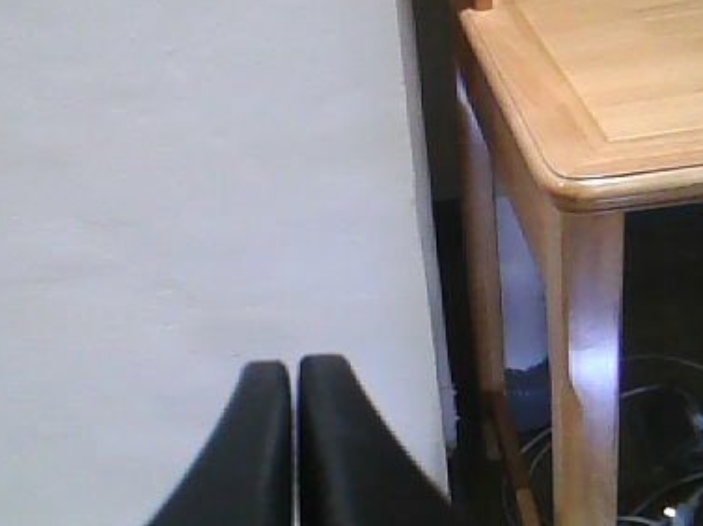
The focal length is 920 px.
- sensor-to-point at x=30, y=513 distance: 110.6 centimeters
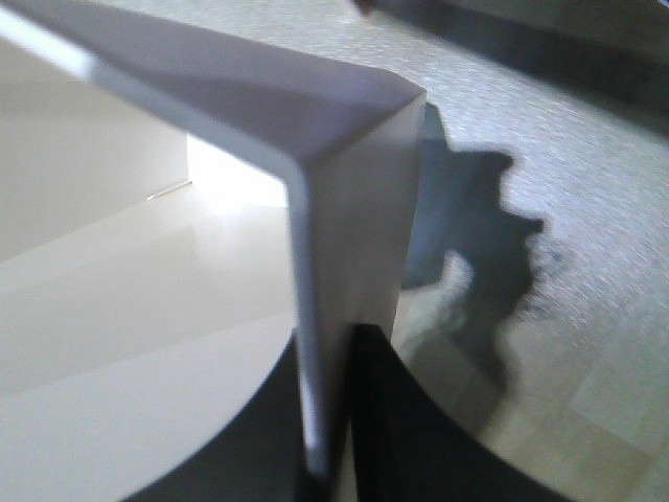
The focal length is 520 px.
- sensor-to-point at x=252, y=152 distance: 7.6 centimeters
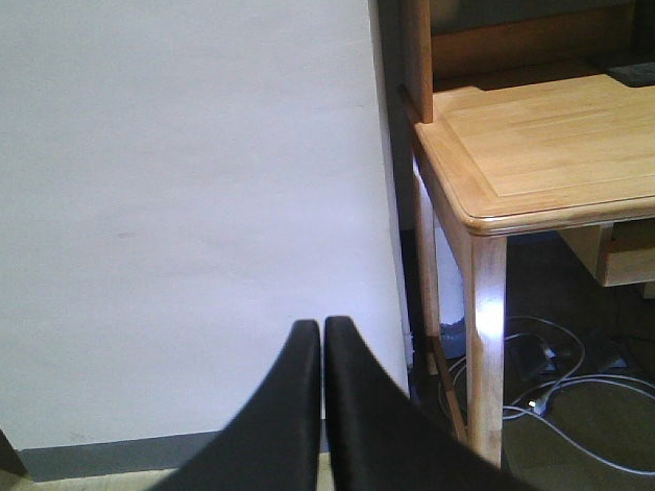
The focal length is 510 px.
- sensor-to-point at x=467, y=266 distance: 60.0 centimeters
